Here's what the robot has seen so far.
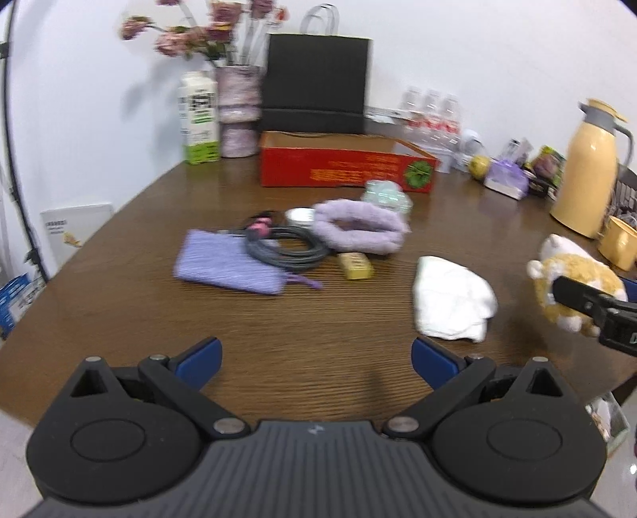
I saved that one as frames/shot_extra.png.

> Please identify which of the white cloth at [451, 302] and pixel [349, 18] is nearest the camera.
white cloth at [451, 302]
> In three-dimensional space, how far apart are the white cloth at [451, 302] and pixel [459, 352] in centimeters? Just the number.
4.9
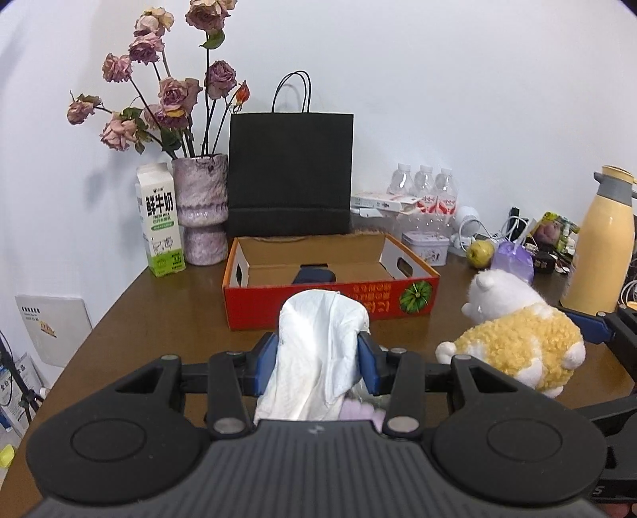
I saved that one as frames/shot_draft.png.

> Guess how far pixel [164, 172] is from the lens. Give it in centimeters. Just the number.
54.4
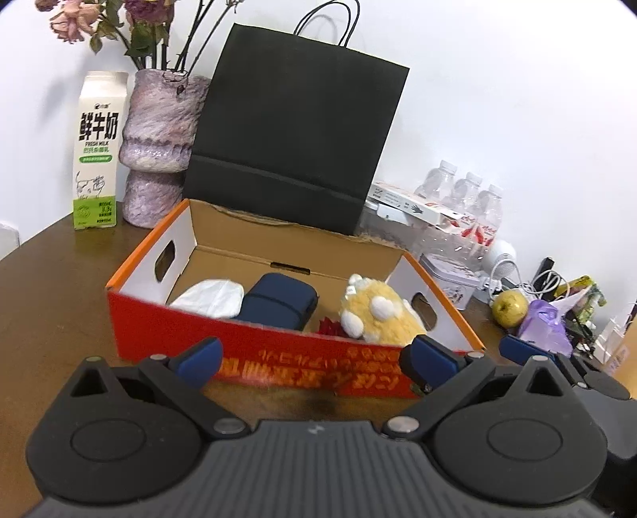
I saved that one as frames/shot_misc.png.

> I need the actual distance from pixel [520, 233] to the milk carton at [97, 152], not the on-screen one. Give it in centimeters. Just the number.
83.9
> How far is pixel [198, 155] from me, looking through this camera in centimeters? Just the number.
37.2
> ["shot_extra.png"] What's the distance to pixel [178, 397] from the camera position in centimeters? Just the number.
6.8
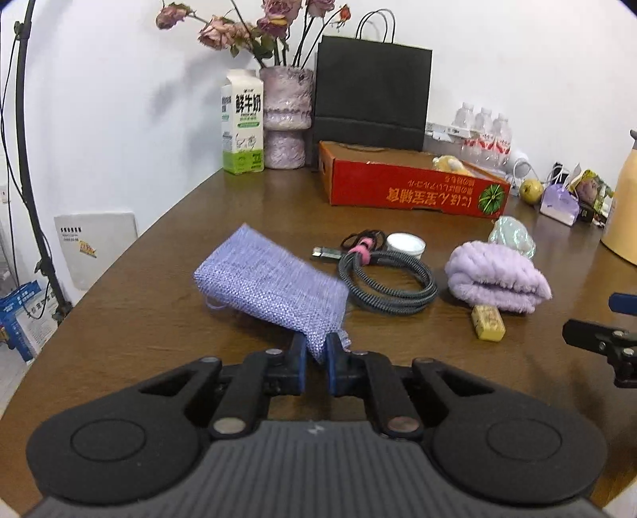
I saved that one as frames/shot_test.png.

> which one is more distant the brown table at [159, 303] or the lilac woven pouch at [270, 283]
brown table
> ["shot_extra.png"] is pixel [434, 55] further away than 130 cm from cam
No.
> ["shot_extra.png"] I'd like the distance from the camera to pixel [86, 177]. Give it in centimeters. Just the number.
78.8
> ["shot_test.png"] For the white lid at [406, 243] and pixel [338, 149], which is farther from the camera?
pixel [338, 149]
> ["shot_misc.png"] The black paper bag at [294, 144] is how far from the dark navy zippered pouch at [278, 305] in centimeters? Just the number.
22.1
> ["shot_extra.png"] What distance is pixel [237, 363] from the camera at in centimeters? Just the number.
19.7
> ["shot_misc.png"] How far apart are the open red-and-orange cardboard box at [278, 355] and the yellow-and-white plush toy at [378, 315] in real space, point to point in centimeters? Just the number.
9.0
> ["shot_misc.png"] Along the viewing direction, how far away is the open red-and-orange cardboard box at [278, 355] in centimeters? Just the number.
21.0
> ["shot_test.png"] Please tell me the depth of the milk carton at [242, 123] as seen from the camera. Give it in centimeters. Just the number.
56.5
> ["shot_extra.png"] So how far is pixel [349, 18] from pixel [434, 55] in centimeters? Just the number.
27.1
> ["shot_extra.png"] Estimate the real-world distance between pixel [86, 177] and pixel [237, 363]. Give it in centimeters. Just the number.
104.1
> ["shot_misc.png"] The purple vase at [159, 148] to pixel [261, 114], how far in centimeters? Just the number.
15.1
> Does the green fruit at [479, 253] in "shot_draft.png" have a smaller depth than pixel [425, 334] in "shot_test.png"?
No.
